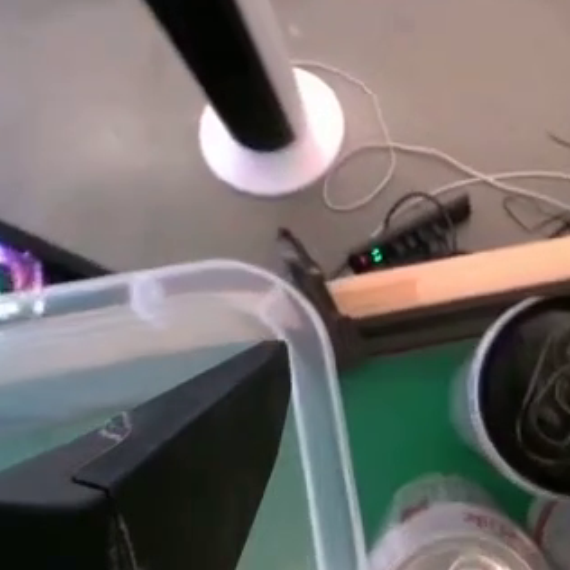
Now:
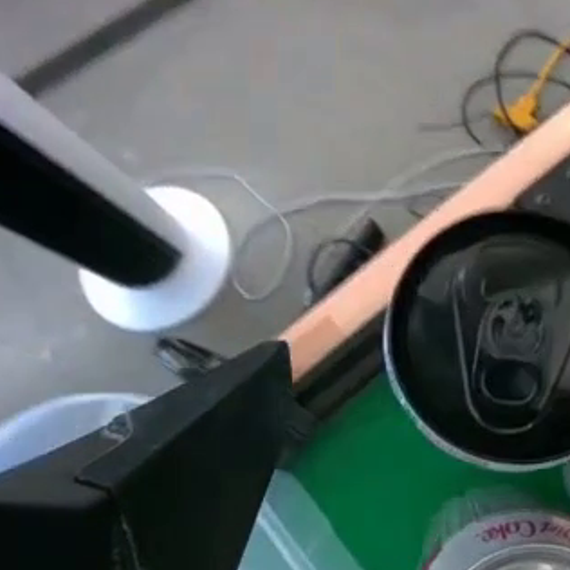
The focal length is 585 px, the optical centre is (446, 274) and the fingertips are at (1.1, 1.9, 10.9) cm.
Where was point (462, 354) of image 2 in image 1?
[532, 387]
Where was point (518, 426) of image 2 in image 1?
[542, 457]
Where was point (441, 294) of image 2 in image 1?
[535, 335]
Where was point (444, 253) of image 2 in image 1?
[553, 308]
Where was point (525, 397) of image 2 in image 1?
[559, 441]
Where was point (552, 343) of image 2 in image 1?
out of view
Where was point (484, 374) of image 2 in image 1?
[539, 409]
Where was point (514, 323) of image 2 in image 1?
out of view
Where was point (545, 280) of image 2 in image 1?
out of view
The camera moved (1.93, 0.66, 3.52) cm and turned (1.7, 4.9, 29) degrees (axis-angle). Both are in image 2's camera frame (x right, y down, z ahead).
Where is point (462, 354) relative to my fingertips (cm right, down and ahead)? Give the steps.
Same point in image 1: (532, 387)
Lens distortion: small
Corrected for the turn = (532, 387) rotated by (-1.7, -4.9, -29) degrees = (532, 360)
Parallax in x = 532 − 462 = 70 px
Pixels from centre = 532 − 446 = 86 px
Depth = (focal length × move right − pixels from centre × move ahead) / parallax = (585 × 1.93 − 86 × 3.52) / 70 = (1129.05 − 302.72) / 70 = 826.33 / 70 = 11.8 cm
Right of the camera = (x − centre x) × depth / focal length = (462 − 446) × 11.8 / 585 = 0.3 cm
Down from the camera = (y − centre y) × depth / focal length = (354 − 274) × 11.8 / 585 = 1.6 cm
From the fingertips = (right, down, depth) − fingertips = (0.3, 1.6, 11.8) − (1.1, 1.9, 10.9) = (-0.8, -0.3, 0.9) cm
Between the fingers? maybe
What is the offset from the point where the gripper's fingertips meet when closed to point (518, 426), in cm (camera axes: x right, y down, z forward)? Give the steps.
Same point in image 1: (542, 457)
Lens distortion: small
Corrected for the turn = (542, 457) rotated by (-1.7, -4.9, -29) degrees = (574, 415)
Parallax in x = 574 − 518 = 56 px
Pixels from centre = 574 − 446 = 128 px
Depth = (focal length × move right − pixels from centre × move ahead) / parallax = (585 × 1.93 − 128 × 3.52) / 56 = (1129.05 − 450.56) / 56 = 678.49 / 56 = 12.1 cm
Right of the camera = (x − centre x) × depth / focal length = (518 − 446) × 12.1 / 585 = 1.5 cm
Down from the camera = (y − centre y) × depth / focal length = (426 − 274) × 12.1 / 585 = 3.1 cm
From the fingertips = (right, down, depth) − fingertips = (1.5, 3.1, 12.1) − (1.1, 1.9, 10.9) = (0.4, 1.2, 1.2) cm
Between the fingers? maybe
